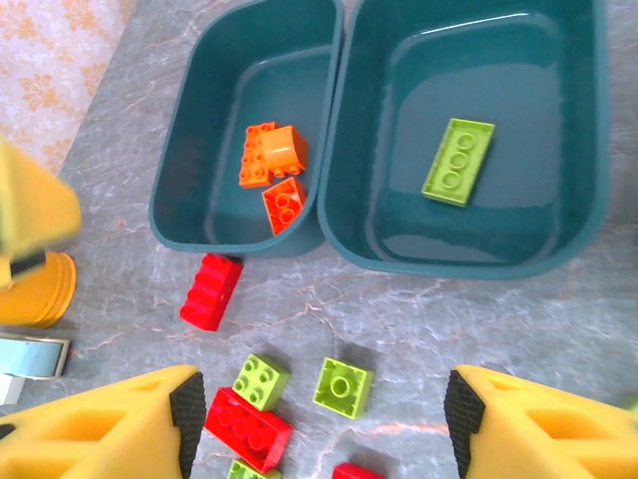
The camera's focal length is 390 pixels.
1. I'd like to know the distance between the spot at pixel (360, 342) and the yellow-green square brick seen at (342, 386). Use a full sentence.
A straight line from the spot at pixel (360, 342) to the yellow-green square brick seen at (342, 386) would be 0.035 m long.
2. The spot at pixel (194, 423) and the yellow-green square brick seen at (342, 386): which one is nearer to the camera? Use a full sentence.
Depth-wise, of the spot at pixel (194, 423) and the yellow-green square brick seen at (342, 386), the nearer is the spot at pixel (194, 423).
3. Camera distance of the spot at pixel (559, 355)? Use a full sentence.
The estimated depth of the spot at pixel (559, 355) from the camera is 0.235 m.
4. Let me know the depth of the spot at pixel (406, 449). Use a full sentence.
In camera coordinates, the spot at pixel (406, 449) has a depth of 0.256 m.
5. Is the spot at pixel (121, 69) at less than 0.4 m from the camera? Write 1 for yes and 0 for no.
0
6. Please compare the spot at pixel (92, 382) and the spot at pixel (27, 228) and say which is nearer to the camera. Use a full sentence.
Checking the spot at pixel (92, 382) against the spot at pixel (27, 228), the one with less depth is the spot at pixel (27, 228).
